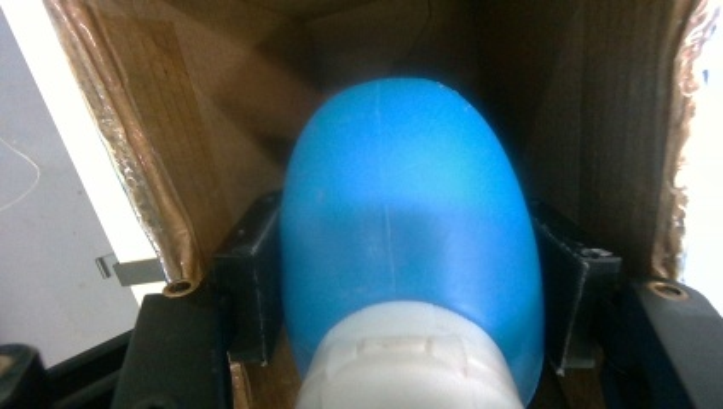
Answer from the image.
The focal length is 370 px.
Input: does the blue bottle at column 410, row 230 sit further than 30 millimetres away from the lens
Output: yes
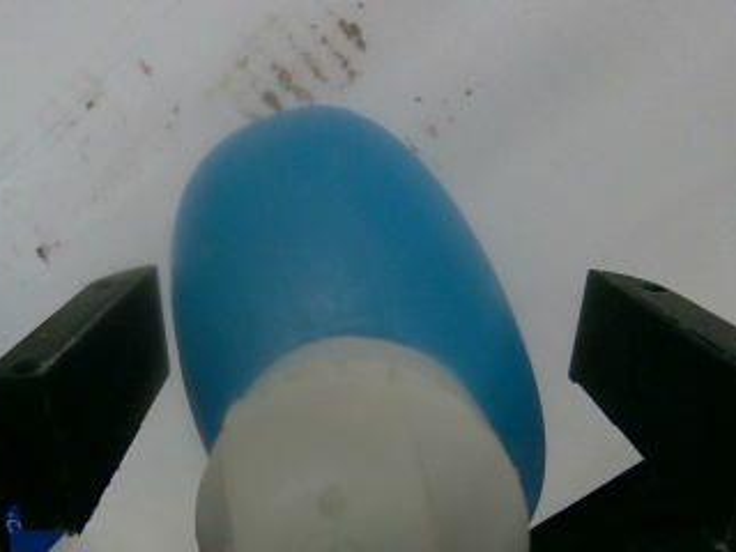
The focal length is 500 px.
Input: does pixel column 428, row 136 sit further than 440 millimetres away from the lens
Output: no
